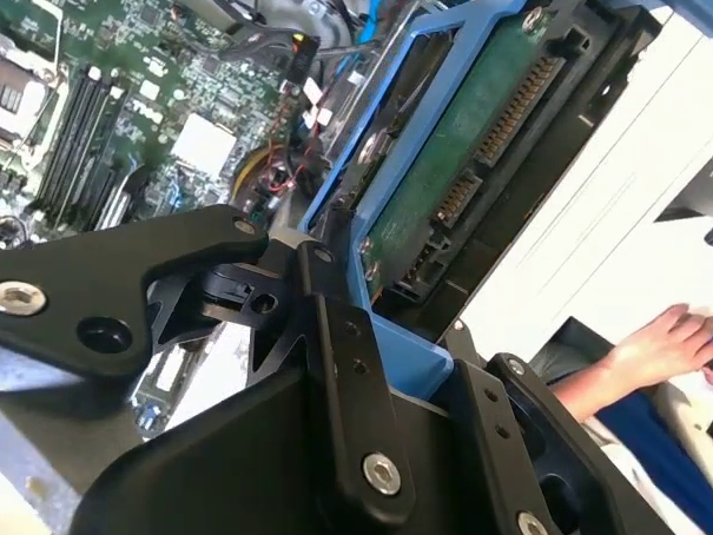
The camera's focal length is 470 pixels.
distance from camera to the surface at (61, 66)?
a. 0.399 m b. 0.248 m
a

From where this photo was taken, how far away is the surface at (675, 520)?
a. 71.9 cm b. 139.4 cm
a

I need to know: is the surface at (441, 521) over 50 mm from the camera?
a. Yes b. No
a

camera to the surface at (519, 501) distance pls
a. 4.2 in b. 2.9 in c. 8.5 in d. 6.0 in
b

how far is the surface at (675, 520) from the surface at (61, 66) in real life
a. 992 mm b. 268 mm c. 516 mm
a

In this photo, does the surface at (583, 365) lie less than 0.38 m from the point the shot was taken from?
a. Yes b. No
b

